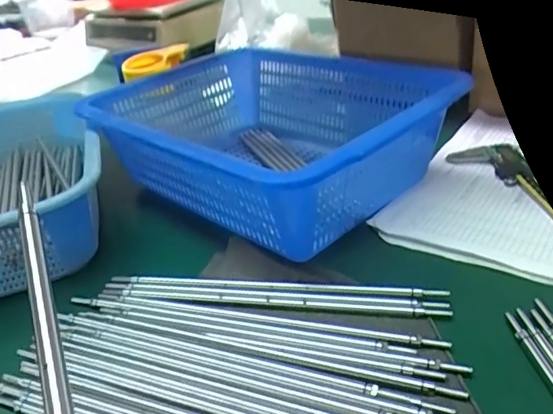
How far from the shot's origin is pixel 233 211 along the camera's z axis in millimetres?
464

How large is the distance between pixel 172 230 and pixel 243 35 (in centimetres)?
55.5

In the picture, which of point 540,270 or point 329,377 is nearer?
point 329,377

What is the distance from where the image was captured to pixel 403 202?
1.652 feet

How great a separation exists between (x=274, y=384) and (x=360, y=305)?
0.09 metres

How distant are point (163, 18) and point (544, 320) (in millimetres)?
736

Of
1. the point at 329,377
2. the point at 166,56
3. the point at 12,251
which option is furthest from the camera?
the point at 166,56

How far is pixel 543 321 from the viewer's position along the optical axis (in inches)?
13.82

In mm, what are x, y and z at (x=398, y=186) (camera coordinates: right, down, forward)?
(119, -20, 502)

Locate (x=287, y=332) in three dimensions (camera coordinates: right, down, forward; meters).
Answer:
(0.008, 0.092, 0.378)

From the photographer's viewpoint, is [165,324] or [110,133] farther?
[110,133]

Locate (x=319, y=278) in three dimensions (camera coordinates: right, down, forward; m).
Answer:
(0.034, 0.058, 0.416)

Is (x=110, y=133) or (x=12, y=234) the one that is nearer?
(x=12, y=234)

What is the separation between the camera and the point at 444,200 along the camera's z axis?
500 millimetres

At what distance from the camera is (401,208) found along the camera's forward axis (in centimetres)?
49.7

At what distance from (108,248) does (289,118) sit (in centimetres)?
28.1

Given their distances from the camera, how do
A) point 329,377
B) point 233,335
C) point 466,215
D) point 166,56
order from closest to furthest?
point 329,377 < point 233,335 < point 466,215 < point 166,56

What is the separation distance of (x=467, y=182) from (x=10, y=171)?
55.6cm

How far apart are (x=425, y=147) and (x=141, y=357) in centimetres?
32.4

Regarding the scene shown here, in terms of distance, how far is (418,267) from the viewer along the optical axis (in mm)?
440

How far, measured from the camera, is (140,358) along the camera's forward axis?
0.36 m

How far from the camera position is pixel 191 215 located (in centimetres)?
54.0

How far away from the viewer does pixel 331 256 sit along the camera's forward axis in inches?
18.21
